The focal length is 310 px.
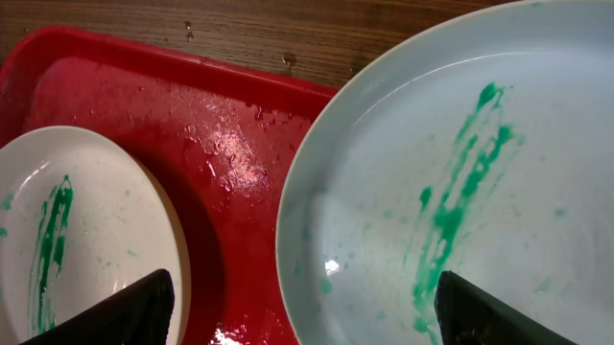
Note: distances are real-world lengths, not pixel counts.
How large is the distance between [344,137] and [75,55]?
199 millimetres

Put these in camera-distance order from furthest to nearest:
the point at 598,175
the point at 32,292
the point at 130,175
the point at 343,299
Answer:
the point at 32,292
the point at 130,175
the point at 343,299
the point at 598,175

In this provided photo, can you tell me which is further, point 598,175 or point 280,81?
point 280,81

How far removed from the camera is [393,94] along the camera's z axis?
5.08 inches

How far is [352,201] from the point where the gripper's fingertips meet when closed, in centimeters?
5.7

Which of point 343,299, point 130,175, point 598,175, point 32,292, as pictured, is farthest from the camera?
point 32,292

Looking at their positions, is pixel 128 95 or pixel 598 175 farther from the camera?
pixel 128 95

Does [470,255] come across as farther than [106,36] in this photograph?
No

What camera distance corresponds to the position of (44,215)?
20.8 centimetres

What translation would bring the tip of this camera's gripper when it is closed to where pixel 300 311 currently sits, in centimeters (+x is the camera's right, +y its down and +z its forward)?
(-0.1, 3.0, 4.7)

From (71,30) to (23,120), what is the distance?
0.078m

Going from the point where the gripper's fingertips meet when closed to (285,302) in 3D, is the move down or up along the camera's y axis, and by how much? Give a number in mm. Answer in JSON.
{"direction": "down", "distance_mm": 24}

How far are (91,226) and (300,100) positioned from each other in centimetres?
15.6

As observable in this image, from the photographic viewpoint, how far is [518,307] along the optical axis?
0.407 feet

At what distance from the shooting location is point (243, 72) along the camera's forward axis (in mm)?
162

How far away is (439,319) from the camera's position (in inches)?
3.66

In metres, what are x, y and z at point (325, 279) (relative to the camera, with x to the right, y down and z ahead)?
(0.010, 0.052, 0.148)

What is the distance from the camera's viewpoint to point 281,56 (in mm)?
175

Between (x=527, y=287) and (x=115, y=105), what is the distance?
0.792 ft

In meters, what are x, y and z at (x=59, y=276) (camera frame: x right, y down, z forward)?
(-0.161, 0.069, 0.202)

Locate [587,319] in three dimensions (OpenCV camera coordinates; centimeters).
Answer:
(10.7, 5.6, 11.7)

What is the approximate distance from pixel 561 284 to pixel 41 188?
29.3 cm

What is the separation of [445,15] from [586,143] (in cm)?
8.4

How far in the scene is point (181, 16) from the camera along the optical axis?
19.5 centimetres

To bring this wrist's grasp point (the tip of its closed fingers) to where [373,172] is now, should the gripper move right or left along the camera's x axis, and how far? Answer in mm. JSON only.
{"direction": "right", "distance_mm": 31}

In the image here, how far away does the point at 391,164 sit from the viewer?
0.137m

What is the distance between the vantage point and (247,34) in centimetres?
18.2
